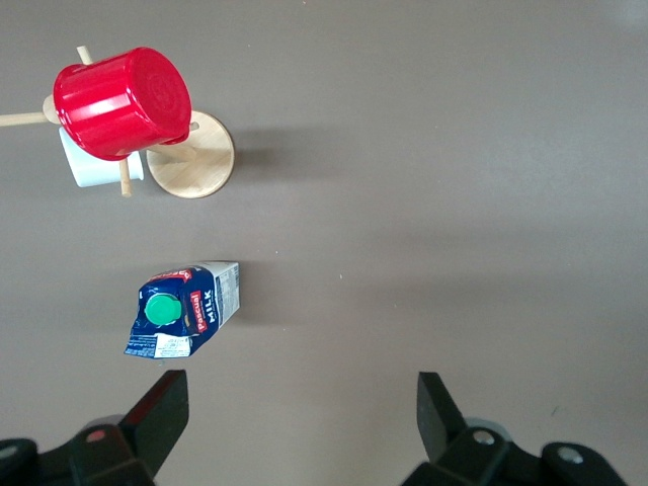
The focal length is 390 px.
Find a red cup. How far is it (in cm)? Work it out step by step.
Location: (125, 103)
Opposite edges: (61, 121), (186, 88)
Size in the image = √((186 − 61)² + (121 − 88)²) = 129 px
True size ≈ 9.3 cm
Distance = focal length × true size / size in the image = 390 × 9.3 / 129 = 28.1 cm
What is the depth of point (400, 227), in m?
0.586
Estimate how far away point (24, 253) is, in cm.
59.4
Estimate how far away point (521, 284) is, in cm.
59.5
